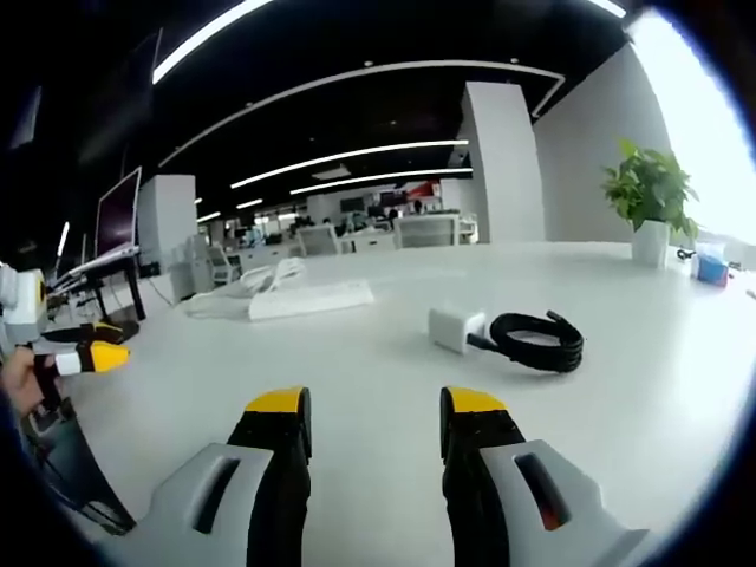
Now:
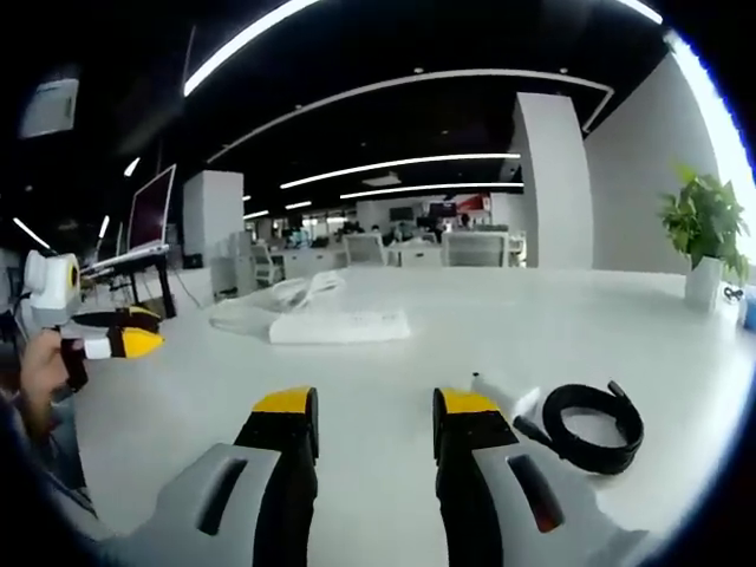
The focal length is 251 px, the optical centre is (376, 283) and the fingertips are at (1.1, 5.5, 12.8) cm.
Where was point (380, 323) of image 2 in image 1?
[347, 291]
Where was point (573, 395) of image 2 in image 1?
[515, 321]
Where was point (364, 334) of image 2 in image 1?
[333, 303]
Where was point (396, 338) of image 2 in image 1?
[362, 303]
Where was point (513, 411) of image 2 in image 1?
[464, 330]
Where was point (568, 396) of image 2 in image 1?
[511, 321]
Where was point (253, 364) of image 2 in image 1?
[232, 345]
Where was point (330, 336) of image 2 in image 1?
[303, 307]
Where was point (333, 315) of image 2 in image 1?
[304, 291]
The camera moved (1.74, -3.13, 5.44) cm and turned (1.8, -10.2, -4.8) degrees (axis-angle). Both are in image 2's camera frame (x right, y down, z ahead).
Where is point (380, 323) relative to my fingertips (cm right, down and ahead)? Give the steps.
In image 1: (347, 291)
Lens distortion: small
Without the rotation = (347, 291) rotated by (-1.8, 10.2, 4.8) degrees = (391, 298)
Shift in y = 298 - 323 = -25 px
Pixels from centre = 298 - 283 = 15 px
Depth = (focal length * move down - pixels from centre * move ahead) / shift = (251 * (-3.13) - 15 * 5.44) / (-25) = (-785.63 - 81.6) / (-25) = -867.23 / (-25) = 34.7 cm
Right of the camera: about 0.7 cm
Down from the camera: about 5.6 cm
Offset = (right, down, depth) - fingertips = (0.7, 5.6, 34.7) - (1.1, 5.5, 12.8) = (-0.4, 0.1, 21.9) cm
Between the fingers? no
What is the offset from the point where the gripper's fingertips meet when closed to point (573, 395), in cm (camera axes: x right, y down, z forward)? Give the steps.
In image 1: (515, 321)
Lens distortion: too large to triangulate
Depth by eye: about 14.2 cm
Right of the camera: about 16.1 cm
Down from the camera: about 9.2 cm
Offset = (right, down, depth) - fingertips = (16.1, 9.2, 14.2) - (1.1, 5.5, 12.8) = (15.0, 3.7, 1.4) cm
Between the fingers? no
